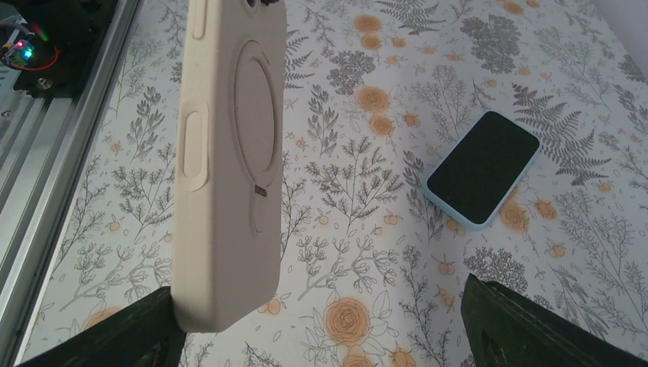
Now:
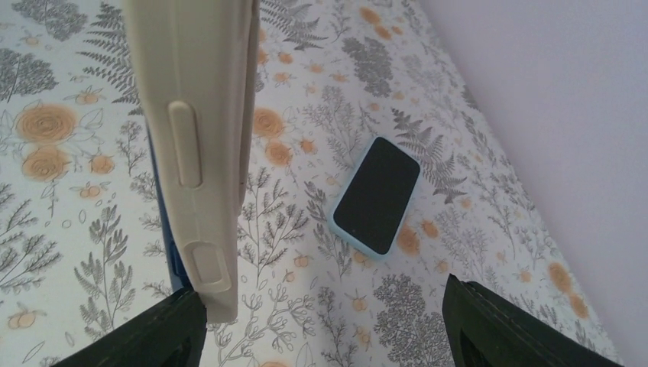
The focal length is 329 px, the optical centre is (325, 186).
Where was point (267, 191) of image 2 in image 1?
[367, 156]
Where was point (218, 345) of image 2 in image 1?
[308, 273]
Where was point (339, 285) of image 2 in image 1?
[426, 247]
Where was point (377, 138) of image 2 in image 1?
[488, 112]
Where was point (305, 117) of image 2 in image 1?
[412, 94]
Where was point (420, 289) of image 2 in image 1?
[523, 268]
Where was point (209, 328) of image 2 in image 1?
[301, 258]
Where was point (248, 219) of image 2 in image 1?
[347, 177]
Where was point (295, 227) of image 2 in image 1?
[389, 189]
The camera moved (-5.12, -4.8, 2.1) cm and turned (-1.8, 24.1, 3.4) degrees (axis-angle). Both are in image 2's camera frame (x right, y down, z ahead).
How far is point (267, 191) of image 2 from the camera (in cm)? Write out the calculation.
In image 1: (367, 156)
Lens distortion: small
Corrected for the turn = (367, 156) rotated by (1.8, -24.1, -3.4) degrees = (223, 146)
Shift in y = 146 − 191 = -45 px
Pixels from centre = 146 − 186 = -40 px
Depth = (focal length × move down − pixels from centre × move ahead) ÷ shift = (329 × (-4.8) − (-40) × 2.1) ÷ (-45) = (-1579.2 − (-84)) ÷ (-45) = -1495.2 ÷ (-45) = 33.2 cm
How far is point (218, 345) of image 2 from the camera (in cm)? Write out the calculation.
In image 1: (308, 273)
Lens distortion: small
Corrected for the turn = (308, 273) rotated by (1.8, -24.1, -3.4) degrees = (164, 277)
Shift in y = 277 − 345 = -68 px
Pixels from centre = 277 − 186 = 91 px
Depth = (focal length × move down − pixels from centre × move ahead) ÷ shift = (329 × (-4.8) − 91 × 2.1) ÷ (-68) = (-1579.2 − 191.1) ÷ (-68) = -1770.3 ÷ (-68) = 26.0 cm
